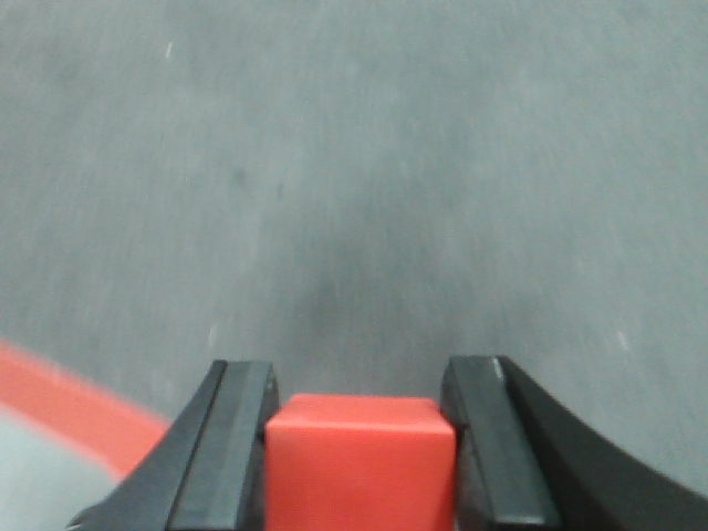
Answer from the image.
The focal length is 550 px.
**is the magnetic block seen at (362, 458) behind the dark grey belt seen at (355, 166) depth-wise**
no

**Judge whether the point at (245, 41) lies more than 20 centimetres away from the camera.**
yes

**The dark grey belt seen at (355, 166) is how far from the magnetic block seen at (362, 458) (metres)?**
0.248 metres

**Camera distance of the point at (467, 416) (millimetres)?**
95 millimetres

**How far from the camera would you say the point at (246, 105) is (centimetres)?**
33.8 centimetres

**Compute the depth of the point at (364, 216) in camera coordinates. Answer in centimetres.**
31.8 centimetres

